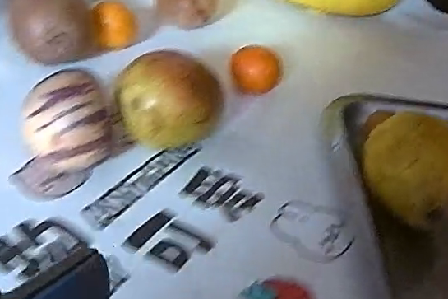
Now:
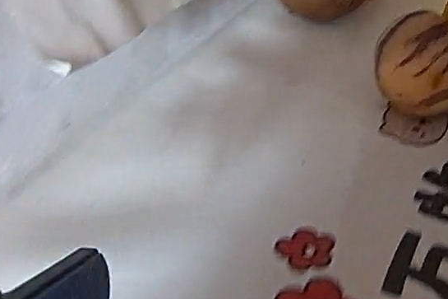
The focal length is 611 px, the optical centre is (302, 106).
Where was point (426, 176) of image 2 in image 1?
[19, 226]
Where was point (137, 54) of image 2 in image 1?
out of view
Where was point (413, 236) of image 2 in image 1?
out of view
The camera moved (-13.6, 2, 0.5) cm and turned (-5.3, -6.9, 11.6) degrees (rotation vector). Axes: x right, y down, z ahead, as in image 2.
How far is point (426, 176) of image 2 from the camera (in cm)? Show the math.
In image 1: (19, 226)
Lens distortion: too large to triangulate
Depth by eye ≈ 25.6 cm
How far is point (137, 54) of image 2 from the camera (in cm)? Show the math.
In image 1: out of view, so can't triangulate
Depth by eye ≈ 29.5 cm
